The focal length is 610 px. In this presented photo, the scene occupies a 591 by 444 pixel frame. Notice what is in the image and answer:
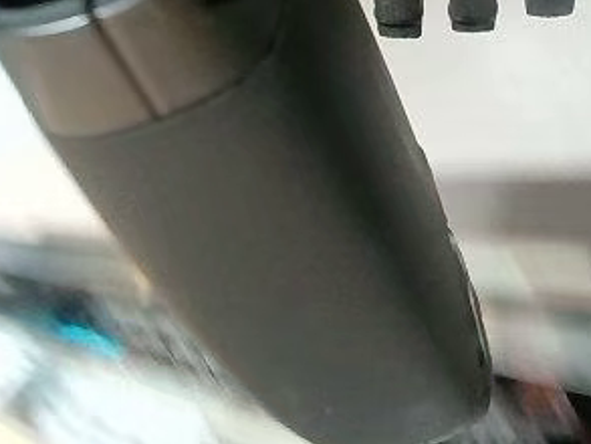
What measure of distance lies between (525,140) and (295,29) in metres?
0.213

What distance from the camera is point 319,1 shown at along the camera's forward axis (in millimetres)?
60

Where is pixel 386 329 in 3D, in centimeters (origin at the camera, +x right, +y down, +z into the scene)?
(1.3, 1.5, 8.9)

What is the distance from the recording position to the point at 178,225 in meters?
0.072

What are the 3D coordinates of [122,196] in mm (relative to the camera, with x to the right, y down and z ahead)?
(-18, -3, 70)

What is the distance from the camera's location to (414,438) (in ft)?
0.357

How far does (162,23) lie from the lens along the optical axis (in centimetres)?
5.3

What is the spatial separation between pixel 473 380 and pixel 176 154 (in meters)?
0.072

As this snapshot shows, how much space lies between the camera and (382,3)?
0.142 metres

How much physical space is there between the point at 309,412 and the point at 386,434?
1.6 centimetres

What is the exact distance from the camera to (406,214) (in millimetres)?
81

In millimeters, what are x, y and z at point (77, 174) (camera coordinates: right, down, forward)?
(-23, -6, 72)

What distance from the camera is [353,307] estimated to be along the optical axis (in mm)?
84

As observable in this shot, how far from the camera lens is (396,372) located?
0.309 feet

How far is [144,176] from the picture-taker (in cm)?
6.7

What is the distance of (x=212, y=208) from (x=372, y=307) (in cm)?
2.8
